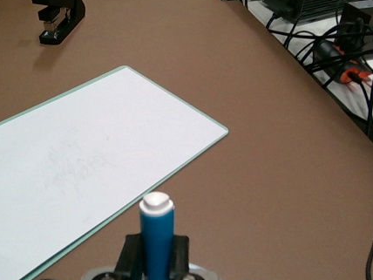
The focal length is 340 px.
Prompt: Now find how far point (1, 21) is from the marker near (157, 274).
Response: approx. 68 cm

Prompt: From point (11, 237), how far is point (169, 162)?
Response: approx. 18 cm

Prompt: Give the depth of point (169, 162) relative to the camera.
Response: approx. 40 cm

